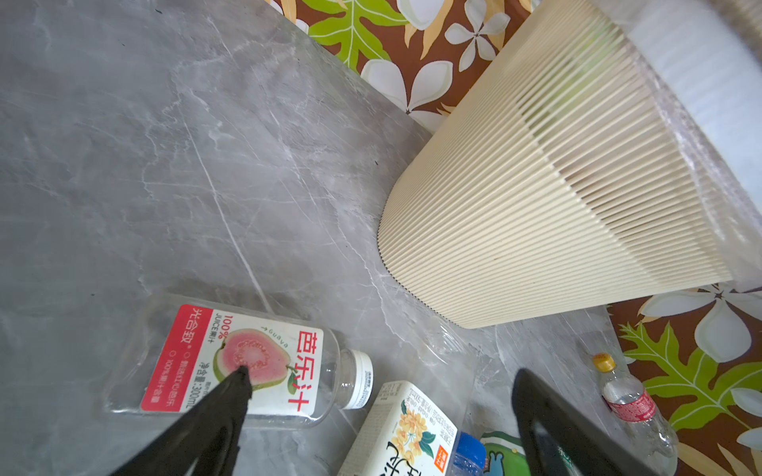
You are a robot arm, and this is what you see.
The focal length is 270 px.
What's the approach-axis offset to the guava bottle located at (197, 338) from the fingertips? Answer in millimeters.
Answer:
approx. 50 mm
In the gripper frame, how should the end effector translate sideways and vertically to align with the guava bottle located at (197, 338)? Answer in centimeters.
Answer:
left by 10.6 cm, down by 3.2 cm
